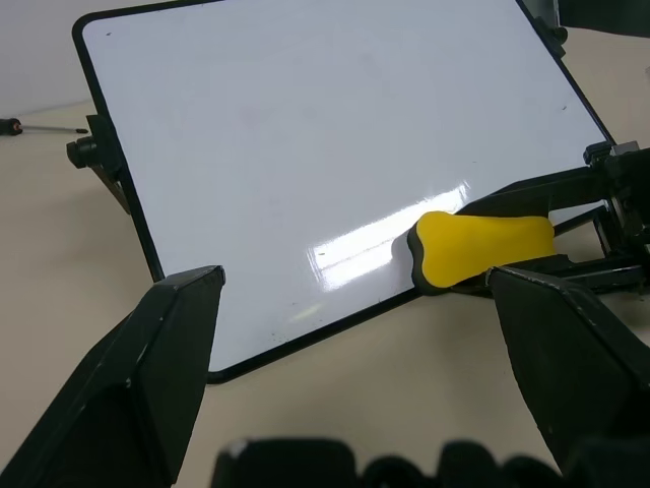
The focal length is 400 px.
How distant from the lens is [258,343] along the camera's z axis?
17.7 cm

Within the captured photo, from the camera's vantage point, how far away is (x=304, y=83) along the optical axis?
22.3cm

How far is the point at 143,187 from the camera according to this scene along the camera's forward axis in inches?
7.43

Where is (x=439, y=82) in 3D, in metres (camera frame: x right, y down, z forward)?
(0.070, -0.100, 0.243)

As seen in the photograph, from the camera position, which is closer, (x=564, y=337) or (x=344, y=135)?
(x=564, y=337)

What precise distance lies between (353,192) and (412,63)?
3.85 inches

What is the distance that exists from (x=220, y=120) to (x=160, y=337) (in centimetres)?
16.3

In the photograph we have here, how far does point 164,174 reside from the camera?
0.631ft

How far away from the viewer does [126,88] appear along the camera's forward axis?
202 millimetres

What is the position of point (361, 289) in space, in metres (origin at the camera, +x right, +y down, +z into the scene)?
(0.018, 0.021, 0.194)

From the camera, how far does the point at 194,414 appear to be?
0.269ft

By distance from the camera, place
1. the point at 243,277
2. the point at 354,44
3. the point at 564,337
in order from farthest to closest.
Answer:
the point at 354,44 > the point at 243,277 > the point at 564,337

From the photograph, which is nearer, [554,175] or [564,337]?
[564,337]

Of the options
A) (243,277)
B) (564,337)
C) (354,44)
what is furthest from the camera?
(354,44)

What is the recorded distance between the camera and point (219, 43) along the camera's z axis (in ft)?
0.723

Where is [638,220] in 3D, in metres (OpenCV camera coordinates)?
(0.134, -0.011, 0.169)

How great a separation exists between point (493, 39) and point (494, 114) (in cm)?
6.0

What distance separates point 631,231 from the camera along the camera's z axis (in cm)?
17.1

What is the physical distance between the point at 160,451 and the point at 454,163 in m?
0.206

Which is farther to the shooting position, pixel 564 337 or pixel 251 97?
pixel 251 97

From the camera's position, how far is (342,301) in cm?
19.1

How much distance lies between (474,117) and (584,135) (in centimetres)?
7.7

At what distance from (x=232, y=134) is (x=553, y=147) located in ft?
0.631
